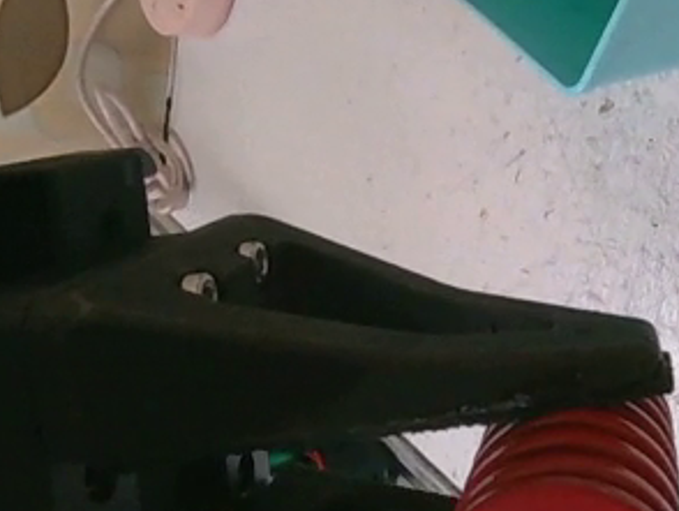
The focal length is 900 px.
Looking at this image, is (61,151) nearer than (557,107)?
No

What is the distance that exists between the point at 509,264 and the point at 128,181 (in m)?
0.302

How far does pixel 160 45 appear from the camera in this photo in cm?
75.1

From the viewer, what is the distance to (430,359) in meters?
0.120

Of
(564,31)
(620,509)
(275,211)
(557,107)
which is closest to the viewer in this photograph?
(620,509)

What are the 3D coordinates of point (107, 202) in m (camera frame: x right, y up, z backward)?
(-0.039, 0.009, -0.157)

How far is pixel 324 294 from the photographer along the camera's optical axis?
0.166 meters

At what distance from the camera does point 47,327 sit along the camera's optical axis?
12.4 cm

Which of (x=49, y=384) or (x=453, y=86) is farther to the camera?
(x=453, y=86)

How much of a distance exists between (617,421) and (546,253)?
0.305 m

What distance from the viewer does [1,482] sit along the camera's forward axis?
5.14 inches

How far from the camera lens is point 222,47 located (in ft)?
2.073

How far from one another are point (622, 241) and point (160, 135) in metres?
0.469

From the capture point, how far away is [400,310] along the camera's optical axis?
161 millimetres

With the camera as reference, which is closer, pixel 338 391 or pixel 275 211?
pixel 338 391

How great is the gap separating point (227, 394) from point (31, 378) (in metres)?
0.027

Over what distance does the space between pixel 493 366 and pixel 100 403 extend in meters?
0.053

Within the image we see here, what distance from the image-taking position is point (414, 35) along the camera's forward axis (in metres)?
0.469

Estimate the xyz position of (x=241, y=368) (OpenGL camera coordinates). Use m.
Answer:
(-0.013, -0.015, -0.122)

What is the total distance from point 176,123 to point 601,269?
41.3cm

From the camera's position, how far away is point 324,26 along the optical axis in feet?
1.749

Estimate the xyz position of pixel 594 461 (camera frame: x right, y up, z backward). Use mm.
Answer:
(32, -26, -110)

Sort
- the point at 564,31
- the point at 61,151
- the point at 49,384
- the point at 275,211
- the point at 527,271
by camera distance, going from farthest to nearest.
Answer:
the point at 61,151, the point at 275,211, the point at 527,271, the point at 564,31, the point at 49,384
